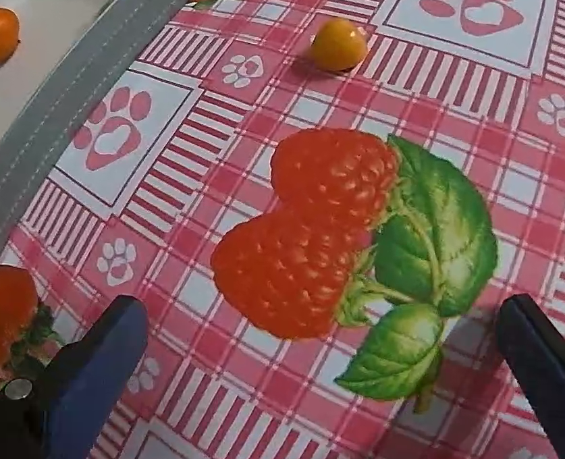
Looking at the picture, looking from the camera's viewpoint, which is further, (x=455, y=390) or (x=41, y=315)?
(x=41, y=315)

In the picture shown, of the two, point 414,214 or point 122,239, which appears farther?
point 122,239

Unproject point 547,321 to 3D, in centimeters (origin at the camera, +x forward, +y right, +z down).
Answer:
(8.6, 6.4, 2.5)

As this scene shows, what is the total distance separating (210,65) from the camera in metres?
0.175

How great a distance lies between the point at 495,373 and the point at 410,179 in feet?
0.227

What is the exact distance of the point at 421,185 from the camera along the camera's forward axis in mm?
132

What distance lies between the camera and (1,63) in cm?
23.3

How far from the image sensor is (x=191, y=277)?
14.3 cm

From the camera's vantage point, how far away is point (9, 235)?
0.176 meters

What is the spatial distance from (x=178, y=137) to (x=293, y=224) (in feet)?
0.213

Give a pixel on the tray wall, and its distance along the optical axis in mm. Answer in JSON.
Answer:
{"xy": [46, 150], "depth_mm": 175}

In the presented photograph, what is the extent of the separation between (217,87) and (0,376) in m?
0.169

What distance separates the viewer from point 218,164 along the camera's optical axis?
0.156 m

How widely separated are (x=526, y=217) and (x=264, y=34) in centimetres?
13.5

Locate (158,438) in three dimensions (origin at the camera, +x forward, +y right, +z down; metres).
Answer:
(0.127, -0.044, 0.073)

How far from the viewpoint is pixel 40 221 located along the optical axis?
0.174 meters

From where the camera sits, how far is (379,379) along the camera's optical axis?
0.380 feet
